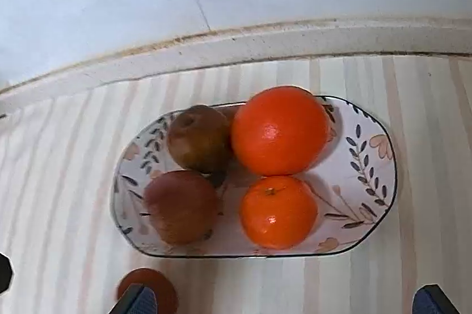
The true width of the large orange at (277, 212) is 6cm.
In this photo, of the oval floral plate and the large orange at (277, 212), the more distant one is the oval floral plate.
